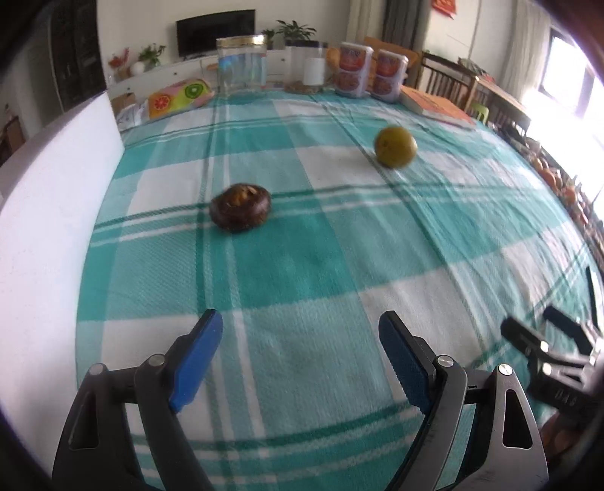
Question: How far is the teal checked tablecloth at (302, 264) located from the dark brown round fruit at (240, 207)?
Answer: ~2.3 inches

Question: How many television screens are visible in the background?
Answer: One screen

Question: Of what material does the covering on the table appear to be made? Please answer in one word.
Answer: Fabric

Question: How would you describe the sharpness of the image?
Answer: The image is somewhat soft and hazy overall.

